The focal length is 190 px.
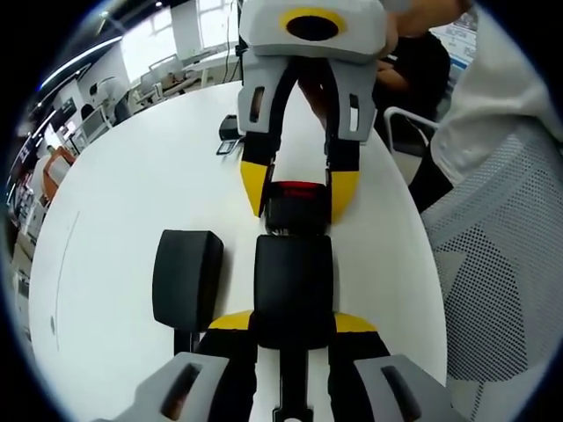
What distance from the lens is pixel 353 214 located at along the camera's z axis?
168mm

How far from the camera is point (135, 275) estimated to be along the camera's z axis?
13.2 cm

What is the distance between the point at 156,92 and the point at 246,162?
2465 mm

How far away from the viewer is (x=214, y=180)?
0.19 metres

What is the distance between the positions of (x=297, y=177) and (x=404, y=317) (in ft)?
0.55

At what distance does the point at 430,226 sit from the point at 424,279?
6.1cm

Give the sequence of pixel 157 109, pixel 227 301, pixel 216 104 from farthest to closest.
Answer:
pixel 157 109
pixel 216 104
pixel 227 301

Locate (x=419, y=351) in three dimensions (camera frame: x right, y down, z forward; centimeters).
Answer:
(10.7, 10.4, 10.0)

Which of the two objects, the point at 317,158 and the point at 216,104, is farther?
the point at 216,104

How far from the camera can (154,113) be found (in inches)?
13.70

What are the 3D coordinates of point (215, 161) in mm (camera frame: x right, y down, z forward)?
(-91, -79, 208)

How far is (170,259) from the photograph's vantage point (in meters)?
0.11

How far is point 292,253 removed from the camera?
0.358 ft

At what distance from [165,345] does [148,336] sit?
0.02 meters

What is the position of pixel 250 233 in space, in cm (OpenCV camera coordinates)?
(-3.4, 0.7, 15.7)

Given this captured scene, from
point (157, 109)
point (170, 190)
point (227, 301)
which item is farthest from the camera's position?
point (157, 109)

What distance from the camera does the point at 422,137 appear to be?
2.391ft

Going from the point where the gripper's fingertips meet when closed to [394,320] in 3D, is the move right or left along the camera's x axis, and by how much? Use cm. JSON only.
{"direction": "right", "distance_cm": 7.9}

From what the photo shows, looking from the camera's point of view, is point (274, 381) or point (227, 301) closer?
point (274, 381)

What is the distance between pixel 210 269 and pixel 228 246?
0.109ft

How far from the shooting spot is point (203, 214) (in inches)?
6.57

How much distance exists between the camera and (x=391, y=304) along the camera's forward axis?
12.4 cm

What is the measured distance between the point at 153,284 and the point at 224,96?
0.42 meters

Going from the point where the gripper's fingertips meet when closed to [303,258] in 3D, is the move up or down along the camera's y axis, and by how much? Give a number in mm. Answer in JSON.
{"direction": "up", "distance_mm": 39}

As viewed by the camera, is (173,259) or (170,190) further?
(170,190)

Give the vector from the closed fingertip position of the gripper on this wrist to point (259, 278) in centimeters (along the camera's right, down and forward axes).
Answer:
(-2.1, -2.8, -1.1)

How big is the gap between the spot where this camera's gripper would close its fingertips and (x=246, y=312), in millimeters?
34
